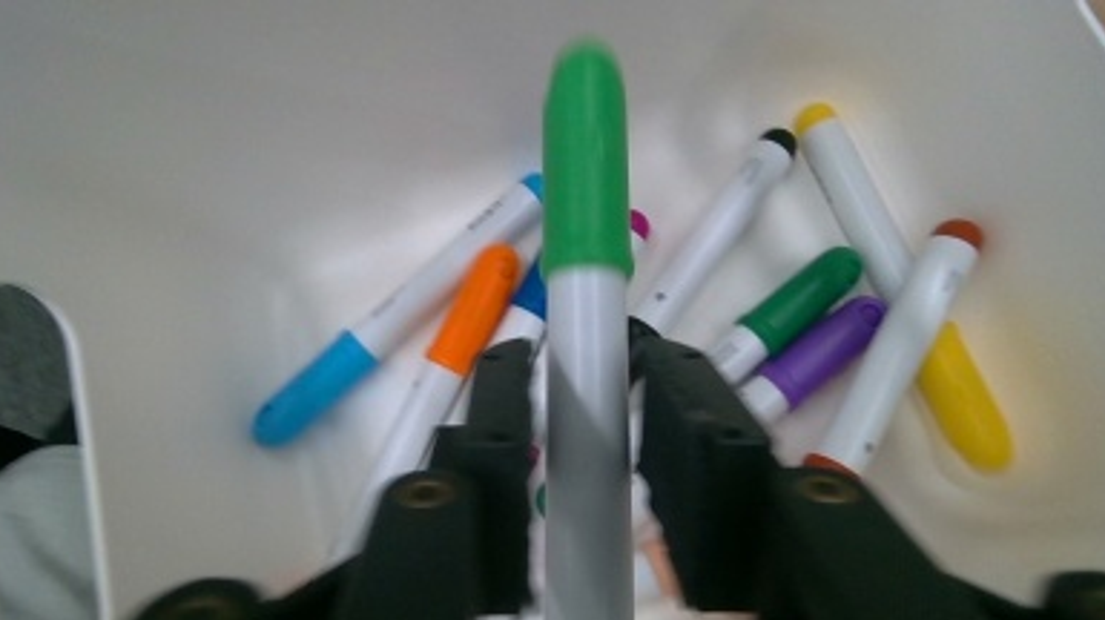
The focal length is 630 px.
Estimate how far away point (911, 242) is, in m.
0.21
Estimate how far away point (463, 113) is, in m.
0.20
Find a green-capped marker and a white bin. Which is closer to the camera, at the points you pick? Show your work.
Green-capped marker: pixel (810, 294), depth ≈ 21.2 cm
White bin: pixel (210, 162), depth ≈ 18.2 cm
Depths: 18.2 < 21.2
Closer to the camera: white bin
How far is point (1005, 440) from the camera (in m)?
0.19
